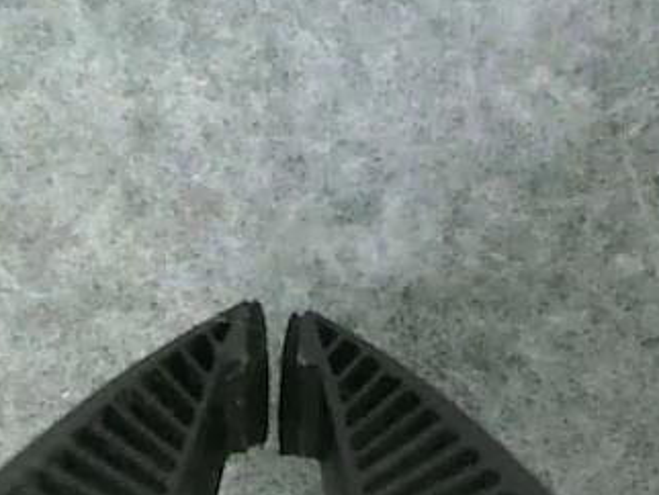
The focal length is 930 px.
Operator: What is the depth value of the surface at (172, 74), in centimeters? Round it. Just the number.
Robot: 13
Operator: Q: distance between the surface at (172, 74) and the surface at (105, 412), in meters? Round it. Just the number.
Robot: 0.06
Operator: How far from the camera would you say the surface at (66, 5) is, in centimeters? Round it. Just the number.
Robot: 13
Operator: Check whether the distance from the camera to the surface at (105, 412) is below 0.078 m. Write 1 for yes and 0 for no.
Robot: 0
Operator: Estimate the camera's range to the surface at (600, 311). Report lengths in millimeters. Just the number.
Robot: 137
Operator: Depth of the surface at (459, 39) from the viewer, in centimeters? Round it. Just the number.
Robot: 14
